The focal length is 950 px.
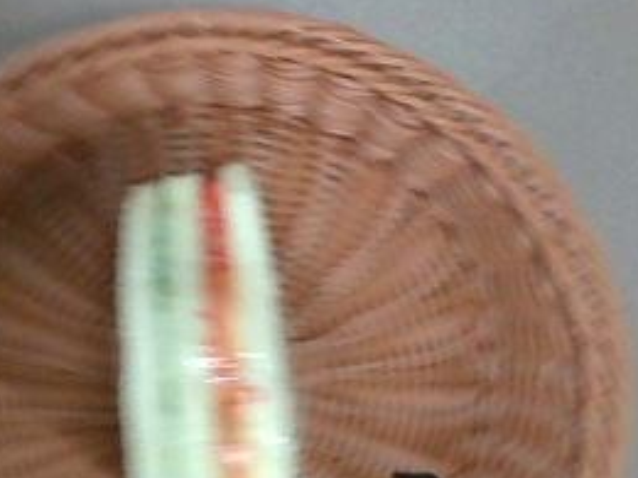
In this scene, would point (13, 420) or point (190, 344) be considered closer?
point (190, 344)

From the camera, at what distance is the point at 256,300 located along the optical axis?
0.31 m

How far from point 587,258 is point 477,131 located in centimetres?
5.9

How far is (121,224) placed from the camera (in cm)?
36.2

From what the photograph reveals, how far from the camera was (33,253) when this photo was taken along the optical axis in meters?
0.36

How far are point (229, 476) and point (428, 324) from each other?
128 mm

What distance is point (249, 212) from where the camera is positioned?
0.33 m

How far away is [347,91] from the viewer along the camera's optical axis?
32.9 centimetres

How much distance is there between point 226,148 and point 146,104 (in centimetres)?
3.6

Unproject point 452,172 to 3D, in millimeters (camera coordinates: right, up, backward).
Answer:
(46, 24, -346)

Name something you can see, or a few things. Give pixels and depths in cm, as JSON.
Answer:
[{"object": "basket", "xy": [425, 219], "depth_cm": 37.6}, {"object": "sandwich", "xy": [204, 403], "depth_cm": 29.5}]

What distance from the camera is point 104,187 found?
357 mm

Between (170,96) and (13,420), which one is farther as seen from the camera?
(13,420)

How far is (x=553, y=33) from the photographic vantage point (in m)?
0.38

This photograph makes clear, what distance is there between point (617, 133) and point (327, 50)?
139 mm

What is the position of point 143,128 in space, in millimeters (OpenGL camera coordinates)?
(-66, 42, -351)

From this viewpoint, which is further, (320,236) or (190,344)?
(320,236)

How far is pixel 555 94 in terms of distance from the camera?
384 millimetres
